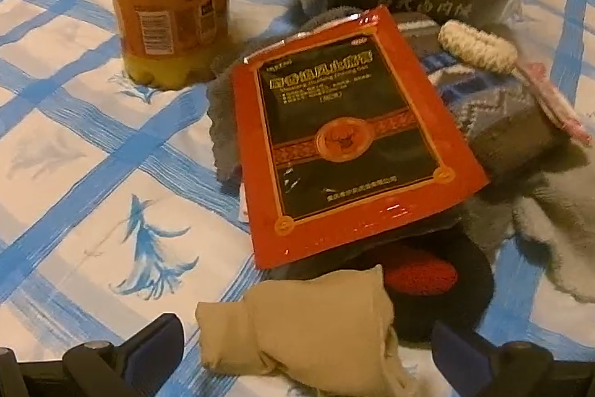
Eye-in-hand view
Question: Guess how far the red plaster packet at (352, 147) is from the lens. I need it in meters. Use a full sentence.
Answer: The distance between the lens and the red plaster packet at (352, 147) is 0.226 meters.

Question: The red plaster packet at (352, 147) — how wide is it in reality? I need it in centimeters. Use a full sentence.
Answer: In reality, the red plaster packet at (352, 147) is 10.9 centimeters wide.

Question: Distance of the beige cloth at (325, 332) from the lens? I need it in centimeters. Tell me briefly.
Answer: The depth of the beige cloth at (325, 332) is 17.5 centimeters.

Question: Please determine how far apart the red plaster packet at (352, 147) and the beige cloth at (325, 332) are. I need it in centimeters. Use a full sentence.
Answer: The beige cloth at (325, 332) lies at a distance from the red plaster packet at (352, 147) of about 9.5 centimeters.

